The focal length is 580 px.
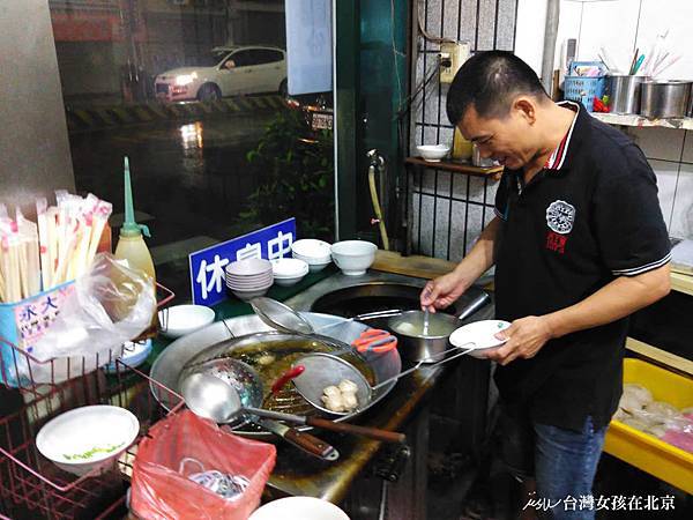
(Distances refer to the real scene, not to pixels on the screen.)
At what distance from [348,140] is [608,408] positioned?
181 centimetres

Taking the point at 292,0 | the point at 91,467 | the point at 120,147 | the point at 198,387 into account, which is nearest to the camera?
the point at 91,467

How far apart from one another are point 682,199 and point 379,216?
1.49m

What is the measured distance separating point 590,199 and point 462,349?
0.61 m

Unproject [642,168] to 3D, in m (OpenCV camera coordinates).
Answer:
(0.86, -0.27, 1.67)

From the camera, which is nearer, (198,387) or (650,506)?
(198,387)

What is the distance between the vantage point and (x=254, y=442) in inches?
52.4

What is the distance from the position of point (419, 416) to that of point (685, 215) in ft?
6.08

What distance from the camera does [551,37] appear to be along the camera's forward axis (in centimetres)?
272

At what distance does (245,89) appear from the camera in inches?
95.7

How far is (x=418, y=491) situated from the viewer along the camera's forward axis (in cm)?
213

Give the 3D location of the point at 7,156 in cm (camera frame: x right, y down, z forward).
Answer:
(-91, -28, 156)

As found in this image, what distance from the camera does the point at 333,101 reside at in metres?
2.93

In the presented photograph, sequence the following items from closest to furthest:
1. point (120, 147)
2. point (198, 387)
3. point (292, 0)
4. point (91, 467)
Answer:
point (91, 467)
point (198, 387)
point (120, 147)
point (292, 0)

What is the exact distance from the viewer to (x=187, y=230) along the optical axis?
2.33 metres

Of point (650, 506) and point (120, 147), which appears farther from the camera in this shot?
point (650, 506)

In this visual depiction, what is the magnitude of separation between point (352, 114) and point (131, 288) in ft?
6.36

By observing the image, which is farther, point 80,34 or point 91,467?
point 80,34

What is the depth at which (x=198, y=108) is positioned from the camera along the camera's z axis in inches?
87.4

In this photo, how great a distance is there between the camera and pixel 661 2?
8.81 feet

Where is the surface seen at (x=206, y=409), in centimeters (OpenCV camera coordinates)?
(-36, 38, 149)

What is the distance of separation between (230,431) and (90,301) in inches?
18.5

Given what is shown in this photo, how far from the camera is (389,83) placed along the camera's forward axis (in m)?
3.02
